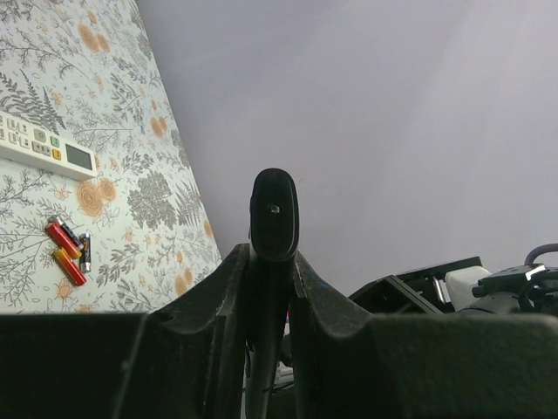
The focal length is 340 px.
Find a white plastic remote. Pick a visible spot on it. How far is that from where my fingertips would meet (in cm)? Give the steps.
Where the fingertips would meet: at (269, 254), depth ≈ 14.9 cm
White plastic remote: at (30, 144), depth ≈ 31.2 cm
Ahead = object depth - fingertip depth = 31.2 - 14.9 = 16.3 cm
Right of the fingertips ≈ -22.2 cm
Down from the fingertips ≈ -8.1 cm
Distance = √(ahead² + right² + down²) = √(16.3² + (-22.2)² + (-8.1)²) = 28.7 cm
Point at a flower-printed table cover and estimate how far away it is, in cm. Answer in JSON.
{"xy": [80, 78], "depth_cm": 45.4}
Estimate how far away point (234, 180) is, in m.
0.805
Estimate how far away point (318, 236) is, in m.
0.801
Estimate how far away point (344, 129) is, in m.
0.759
